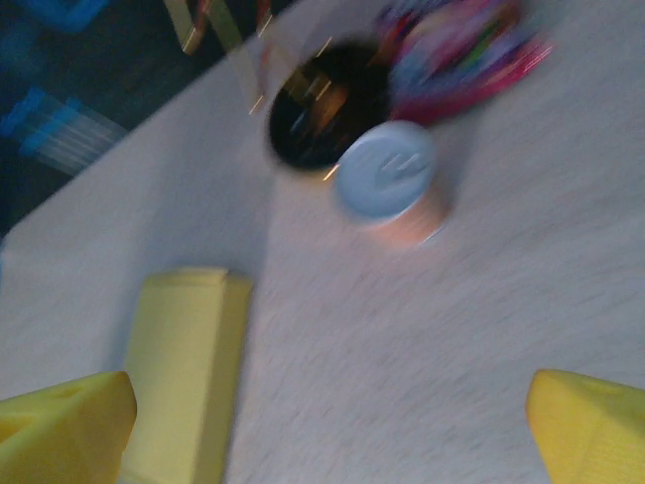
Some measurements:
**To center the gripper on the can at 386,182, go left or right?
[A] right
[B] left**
A

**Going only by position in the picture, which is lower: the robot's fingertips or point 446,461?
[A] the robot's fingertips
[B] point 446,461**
B

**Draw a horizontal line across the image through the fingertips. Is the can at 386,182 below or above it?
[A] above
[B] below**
A

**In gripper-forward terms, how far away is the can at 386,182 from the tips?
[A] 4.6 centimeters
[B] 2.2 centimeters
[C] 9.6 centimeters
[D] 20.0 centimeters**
D

